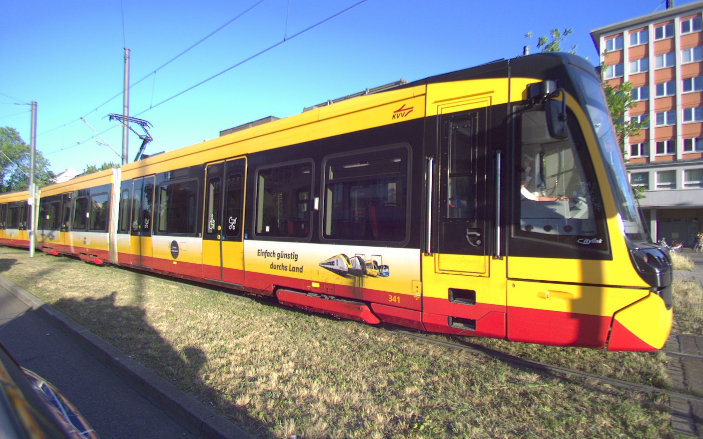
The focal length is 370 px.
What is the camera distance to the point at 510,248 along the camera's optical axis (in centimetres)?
374

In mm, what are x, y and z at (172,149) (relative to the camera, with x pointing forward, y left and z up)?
(8774, 4165, 1619)

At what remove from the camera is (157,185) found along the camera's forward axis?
9.24m

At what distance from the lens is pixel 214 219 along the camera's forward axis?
742 centimetres

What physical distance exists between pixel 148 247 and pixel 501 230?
8.80 m

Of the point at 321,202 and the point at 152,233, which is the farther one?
the point at 152,233

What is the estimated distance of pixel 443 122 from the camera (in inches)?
167

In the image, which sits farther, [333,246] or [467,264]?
[333,246]

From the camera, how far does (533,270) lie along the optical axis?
11.9 ft

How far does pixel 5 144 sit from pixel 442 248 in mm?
103982

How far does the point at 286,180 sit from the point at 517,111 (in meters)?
5.55

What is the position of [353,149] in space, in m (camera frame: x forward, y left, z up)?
(5.07, -0.11, 0.93)

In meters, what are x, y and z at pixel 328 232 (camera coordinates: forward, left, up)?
(5.29, 0.26, -0.21)

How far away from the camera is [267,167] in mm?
6229

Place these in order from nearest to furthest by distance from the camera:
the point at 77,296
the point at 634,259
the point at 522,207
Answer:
the point at 634,259 < the point at 522,207 < the point at 77,296

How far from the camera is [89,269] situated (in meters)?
11.5

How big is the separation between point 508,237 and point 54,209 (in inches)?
750

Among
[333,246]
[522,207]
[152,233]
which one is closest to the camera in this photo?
[522,207]

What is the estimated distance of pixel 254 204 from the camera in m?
6.43

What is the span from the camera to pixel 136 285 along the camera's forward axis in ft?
26.9

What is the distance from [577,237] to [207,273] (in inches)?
257

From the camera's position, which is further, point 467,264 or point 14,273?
point 14,273

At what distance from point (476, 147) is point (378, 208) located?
1.57 meters
